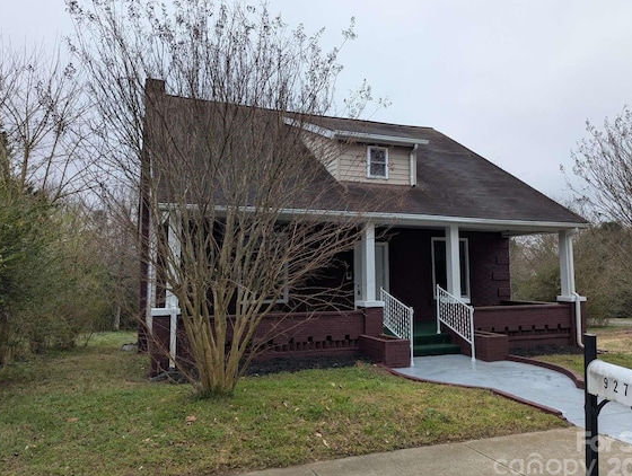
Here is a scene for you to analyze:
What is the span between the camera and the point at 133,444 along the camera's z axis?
5.15 meters

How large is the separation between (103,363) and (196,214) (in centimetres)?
644

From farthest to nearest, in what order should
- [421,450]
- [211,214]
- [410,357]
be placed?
[410,357], [211,214], [421,450]

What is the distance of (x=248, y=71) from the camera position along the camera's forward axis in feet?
20.5

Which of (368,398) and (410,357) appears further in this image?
(410,357)

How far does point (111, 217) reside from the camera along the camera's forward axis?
6.75m

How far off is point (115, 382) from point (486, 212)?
9106mm

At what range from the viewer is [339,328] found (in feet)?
35.0

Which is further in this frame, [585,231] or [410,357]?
[585,231]

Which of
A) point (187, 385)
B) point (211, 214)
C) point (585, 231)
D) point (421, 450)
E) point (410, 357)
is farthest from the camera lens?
point (585, 231)

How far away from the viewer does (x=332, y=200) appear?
9.57 m

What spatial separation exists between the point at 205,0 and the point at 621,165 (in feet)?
27.3

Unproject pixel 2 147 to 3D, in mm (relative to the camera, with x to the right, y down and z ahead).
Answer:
(-6192, -1802, 9982)

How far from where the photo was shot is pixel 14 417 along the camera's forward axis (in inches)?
250

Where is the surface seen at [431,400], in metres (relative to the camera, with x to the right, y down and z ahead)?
(1.59, 2.24, 6.84)

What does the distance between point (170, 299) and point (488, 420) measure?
19.4 ft

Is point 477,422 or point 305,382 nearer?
point 477,422

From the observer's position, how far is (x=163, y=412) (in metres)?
6.04

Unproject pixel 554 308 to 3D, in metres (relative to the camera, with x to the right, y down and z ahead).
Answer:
(6.17, 1.82, 12.69)

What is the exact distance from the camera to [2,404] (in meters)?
7.28

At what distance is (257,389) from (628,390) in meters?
5.09

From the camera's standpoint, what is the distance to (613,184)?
385 inches

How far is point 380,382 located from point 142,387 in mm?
3781
